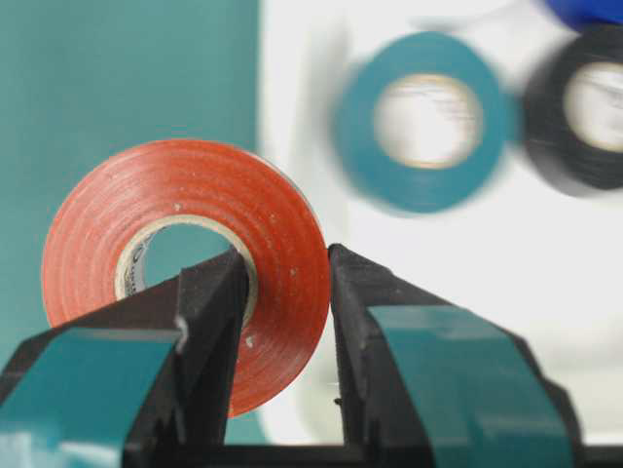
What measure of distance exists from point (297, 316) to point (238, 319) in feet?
0.052

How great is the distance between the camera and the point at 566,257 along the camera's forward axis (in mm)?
269

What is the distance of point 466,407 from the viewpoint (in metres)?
0.078

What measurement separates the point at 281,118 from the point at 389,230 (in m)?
0.072

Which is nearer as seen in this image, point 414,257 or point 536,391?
point 536,391

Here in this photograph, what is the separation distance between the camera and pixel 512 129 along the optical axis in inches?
9.81

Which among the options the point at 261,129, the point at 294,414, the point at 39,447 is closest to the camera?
the point at 39,447

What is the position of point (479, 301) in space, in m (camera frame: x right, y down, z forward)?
(0.071, 0.023, 0.259)

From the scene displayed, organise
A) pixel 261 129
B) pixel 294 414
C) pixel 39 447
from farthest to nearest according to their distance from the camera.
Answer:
1. pixel 261 129
2. pixel 294 414
3. pixel 39 447

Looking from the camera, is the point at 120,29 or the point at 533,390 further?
the point at 120,29

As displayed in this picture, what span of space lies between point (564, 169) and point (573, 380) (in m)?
0.088

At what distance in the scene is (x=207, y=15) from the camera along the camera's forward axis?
25.7 centimetres

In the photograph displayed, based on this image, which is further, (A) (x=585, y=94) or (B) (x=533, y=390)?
(A) (x=585, y=94)

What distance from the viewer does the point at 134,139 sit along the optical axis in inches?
9.78

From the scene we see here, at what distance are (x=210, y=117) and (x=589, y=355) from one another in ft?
0.610

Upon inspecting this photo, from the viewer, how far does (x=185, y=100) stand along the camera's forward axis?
253 millimetres

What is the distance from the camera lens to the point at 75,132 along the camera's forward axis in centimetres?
24.5

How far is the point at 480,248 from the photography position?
263 mm

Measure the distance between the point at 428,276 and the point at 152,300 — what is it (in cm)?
16.9

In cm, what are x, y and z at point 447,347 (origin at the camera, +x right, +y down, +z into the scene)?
(1.9, 1.4, 8.7)

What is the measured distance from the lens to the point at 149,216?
134mm

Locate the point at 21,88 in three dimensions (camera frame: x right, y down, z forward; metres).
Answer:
(-0.110, -0.060, 0.244)

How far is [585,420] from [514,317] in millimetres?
52
